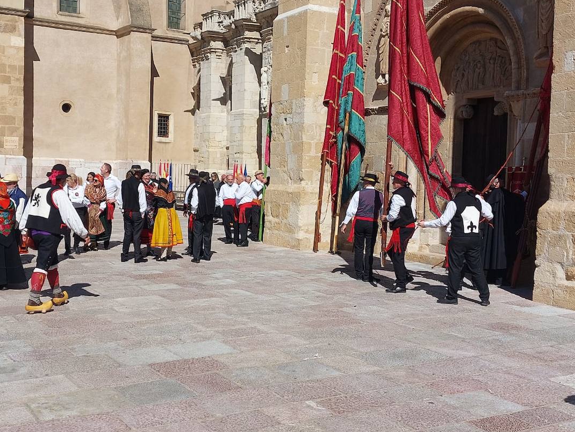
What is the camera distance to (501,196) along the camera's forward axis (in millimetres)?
9727

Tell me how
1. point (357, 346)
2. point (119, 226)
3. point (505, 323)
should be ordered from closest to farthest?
point (357, 346)
point (505, 323)
point (119, 226)

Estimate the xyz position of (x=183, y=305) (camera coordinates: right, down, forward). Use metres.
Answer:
(-1.21, 1.05, 7.84)

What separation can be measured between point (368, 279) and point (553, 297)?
2631mm

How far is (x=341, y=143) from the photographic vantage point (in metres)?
12.3

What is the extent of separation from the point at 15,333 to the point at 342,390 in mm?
3361

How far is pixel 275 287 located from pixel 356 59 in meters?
4.95

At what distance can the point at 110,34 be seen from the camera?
25786 millimetres

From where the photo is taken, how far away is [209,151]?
2560 cm

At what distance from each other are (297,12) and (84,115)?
1434cm

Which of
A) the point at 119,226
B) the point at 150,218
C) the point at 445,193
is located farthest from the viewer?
the point at 119,226

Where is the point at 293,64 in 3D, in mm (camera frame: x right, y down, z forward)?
(116, -3124, 13829)

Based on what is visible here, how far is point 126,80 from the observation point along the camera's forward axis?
2518 centimetres

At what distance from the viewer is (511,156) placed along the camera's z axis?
1054cm

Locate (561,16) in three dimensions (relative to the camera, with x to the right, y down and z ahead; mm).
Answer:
(3365, -2453, 8310)

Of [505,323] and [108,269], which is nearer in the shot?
[505,323]

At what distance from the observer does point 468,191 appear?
28.2ft

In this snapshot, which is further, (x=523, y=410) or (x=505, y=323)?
(x=505, y=323)

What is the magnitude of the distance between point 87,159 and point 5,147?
3366 millimetres

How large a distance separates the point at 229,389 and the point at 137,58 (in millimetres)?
21838

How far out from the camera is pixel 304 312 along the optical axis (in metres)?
7.67

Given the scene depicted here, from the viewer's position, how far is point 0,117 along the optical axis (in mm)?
22905
